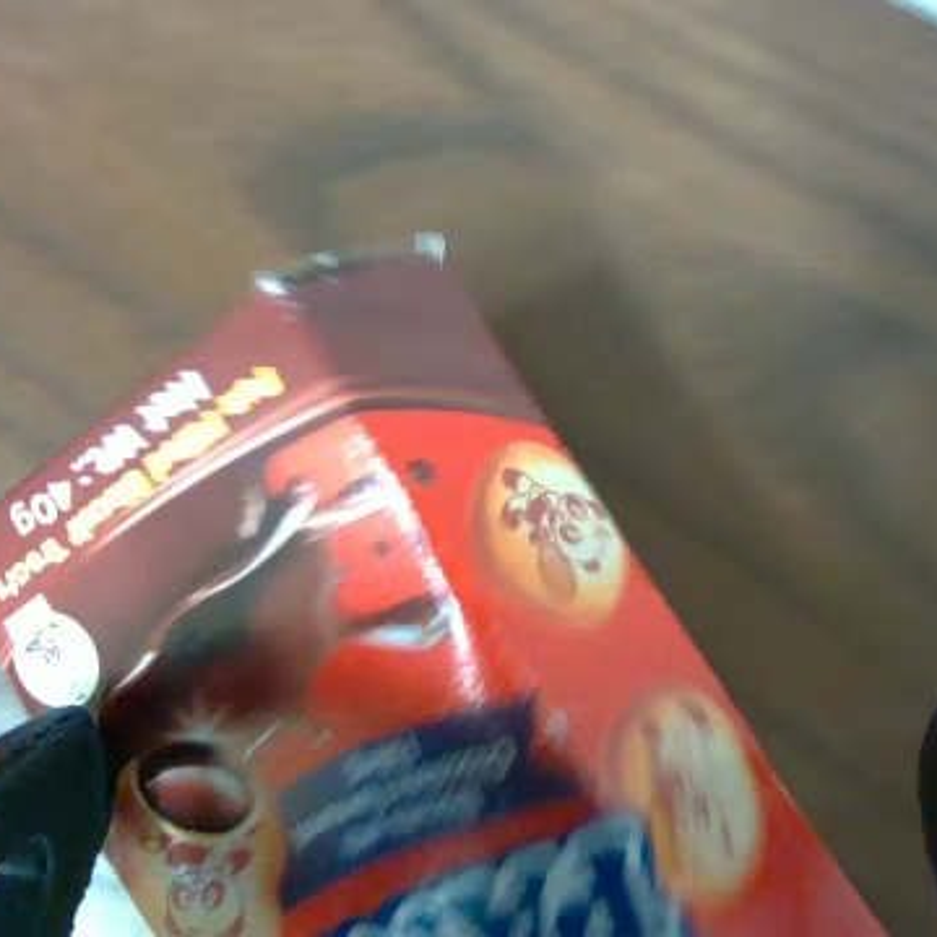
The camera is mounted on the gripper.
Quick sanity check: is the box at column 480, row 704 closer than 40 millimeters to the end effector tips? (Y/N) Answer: Y.
